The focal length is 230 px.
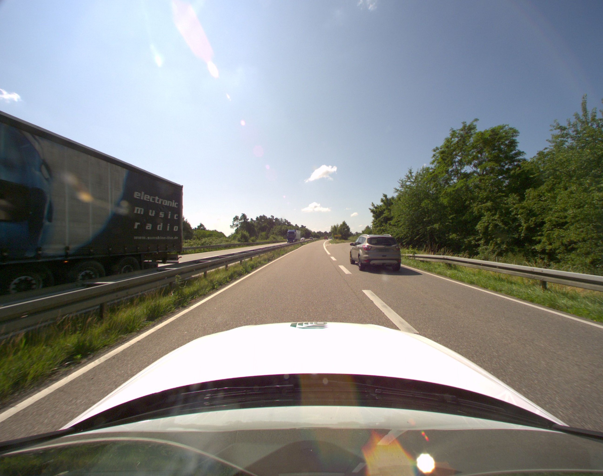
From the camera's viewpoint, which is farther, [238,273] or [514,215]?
[514,215]

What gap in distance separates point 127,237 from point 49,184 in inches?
96.5

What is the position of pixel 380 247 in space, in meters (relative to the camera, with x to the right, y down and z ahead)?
(3.04, 0.45, 9.17)

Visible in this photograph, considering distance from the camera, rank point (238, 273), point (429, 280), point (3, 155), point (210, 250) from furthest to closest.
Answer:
point (210, 250) > point (238, 273) > point (429, 280) > point (3, 155)

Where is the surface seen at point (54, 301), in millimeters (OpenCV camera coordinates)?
(-3441, 879, 3095)

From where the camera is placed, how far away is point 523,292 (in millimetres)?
5712

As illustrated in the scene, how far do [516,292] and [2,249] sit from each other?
11495 millimetres

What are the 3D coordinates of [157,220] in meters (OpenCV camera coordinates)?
(-5.65, -0.62, 8.62)

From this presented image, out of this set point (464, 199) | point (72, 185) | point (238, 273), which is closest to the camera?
point (72, 185)

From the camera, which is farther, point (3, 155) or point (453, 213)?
point (453, 213)

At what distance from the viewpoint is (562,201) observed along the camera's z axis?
468 inches

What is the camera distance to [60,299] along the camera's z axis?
316 cm

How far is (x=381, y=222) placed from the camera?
32463mm

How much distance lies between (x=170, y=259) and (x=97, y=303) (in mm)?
7345

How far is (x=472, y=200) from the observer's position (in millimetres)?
22768

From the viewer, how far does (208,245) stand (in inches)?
1201

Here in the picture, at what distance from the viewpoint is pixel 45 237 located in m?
5.00

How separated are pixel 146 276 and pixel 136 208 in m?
3.08

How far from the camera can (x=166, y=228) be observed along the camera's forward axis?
9.19 metres

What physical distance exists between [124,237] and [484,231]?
80.6 ft

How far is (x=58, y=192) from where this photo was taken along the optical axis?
17.3 feet

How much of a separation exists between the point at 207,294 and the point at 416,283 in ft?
21.5

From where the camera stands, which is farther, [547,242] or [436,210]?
[436,210]
